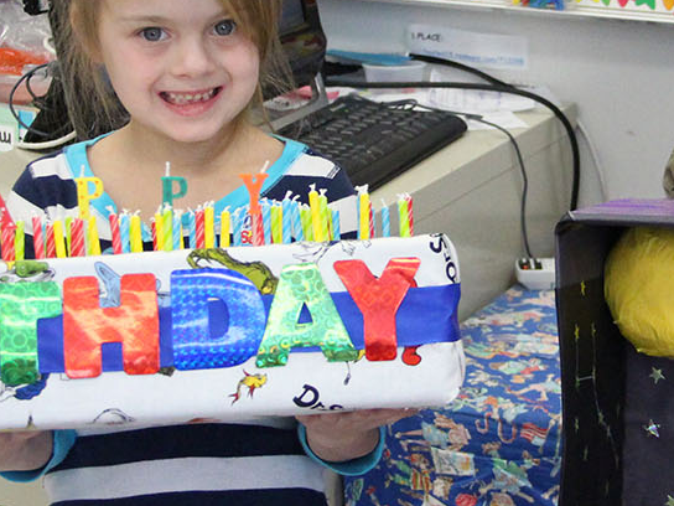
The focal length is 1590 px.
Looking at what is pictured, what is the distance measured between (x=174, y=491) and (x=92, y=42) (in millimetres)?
325

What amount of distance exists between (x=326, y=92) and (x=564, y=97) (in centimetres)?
31

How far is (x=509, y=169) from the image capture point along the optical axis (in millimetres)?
1769

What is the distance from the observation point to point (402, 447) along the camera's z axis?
1498 millimetres

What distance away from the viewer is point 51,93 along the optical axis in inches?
65.6

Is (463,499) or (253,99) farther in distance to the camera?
(463,499)

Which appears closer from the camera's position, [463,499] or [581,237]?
[581,237]

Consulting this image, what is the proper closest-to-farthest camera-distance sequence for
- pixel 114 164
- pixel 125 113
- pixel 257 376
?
1. pixel 257 376
2. pixel 114 164
3. pixel 125 113

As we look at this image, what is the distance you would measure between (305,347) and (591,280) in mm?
239

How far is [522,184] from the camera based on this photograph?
1.81 metres

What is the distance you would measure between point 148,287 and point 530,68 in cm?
114

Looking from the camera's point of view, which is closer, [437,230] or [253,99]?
[253,99]

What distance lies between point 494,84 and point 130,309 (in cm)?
108

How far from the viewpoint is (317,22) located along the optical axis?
1801mm

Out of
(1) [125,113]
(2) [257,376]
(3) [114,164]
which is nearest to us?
(2) [257,376]

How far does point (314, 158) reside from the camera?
1.16 metres

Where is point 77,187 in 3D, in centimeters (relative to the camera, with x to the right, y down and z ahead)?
(-18, -4, 110)

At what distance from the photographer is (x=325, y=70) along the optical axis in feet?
6.35

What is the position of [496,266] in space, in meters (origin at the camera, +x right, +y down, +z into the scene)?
(0.18, 0.01, 1.78)

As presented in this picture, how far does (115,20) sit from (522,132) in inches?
30.9

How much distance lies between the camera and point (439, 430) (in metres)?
1.48

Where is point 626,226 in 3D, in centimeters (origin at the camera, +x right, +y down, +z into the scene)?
(19, -2, 104)

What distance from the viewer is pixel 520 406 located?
4.83 feet
